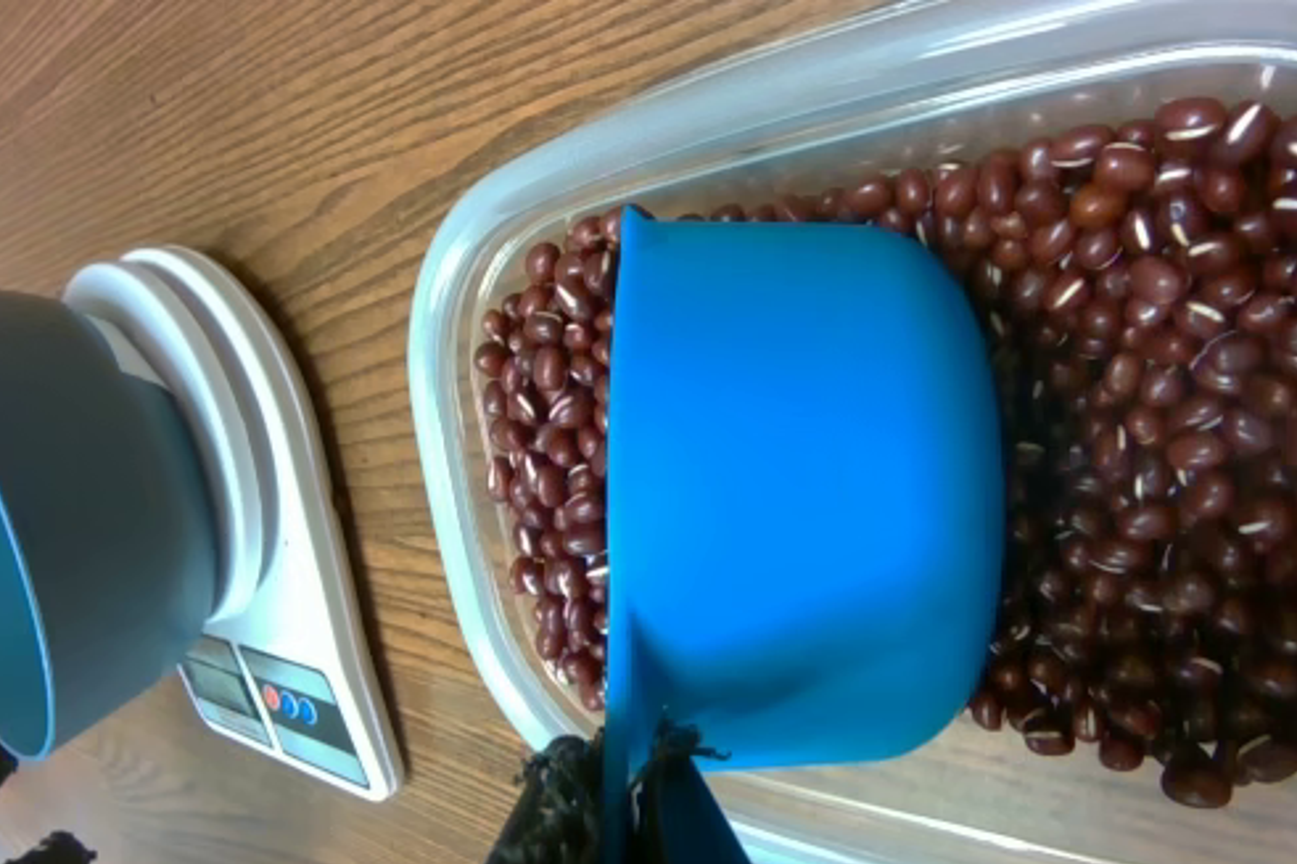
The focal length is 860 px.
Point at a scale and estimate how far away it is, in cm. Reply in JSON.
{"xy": [281, 677], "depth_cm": 34.5}
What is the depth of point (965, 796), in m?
0.19
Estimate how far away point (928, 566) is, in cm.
9.8
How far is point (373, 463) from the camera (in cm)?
30.1
